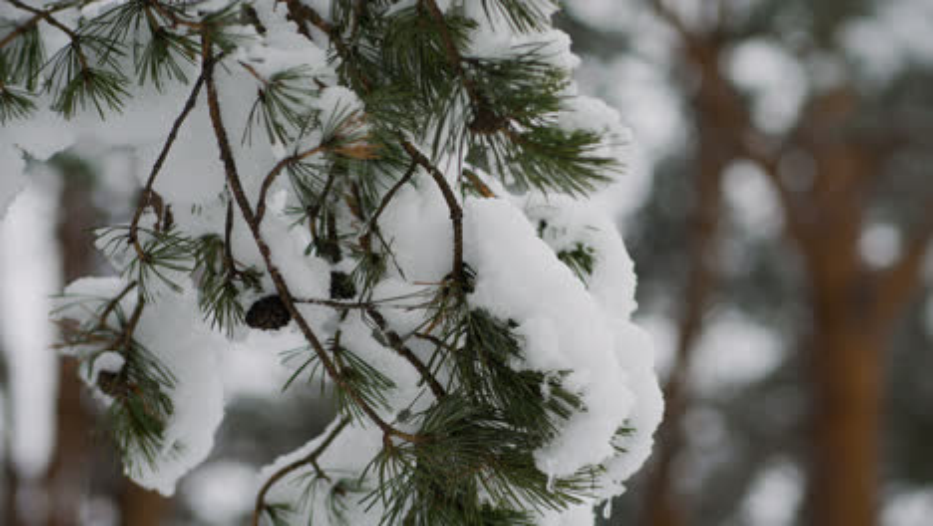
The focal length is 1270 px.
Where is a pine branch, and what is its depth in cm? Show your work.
Position in the image: (266, 248)
Edge pixels: (202, 36), (385, 439)
Apparent size = sqrt((385 - 202)^2 + (439 - 36)^2) = 443 px
Real size ≈ 41.0 cm
Depth = focal length * real size / apparent size = 1270 * 41.0 / 443 = 117.5 cm
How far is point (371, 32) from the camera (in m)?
1.265
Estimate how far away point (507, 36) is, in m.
1.236
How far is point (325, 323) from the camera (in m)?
1.280
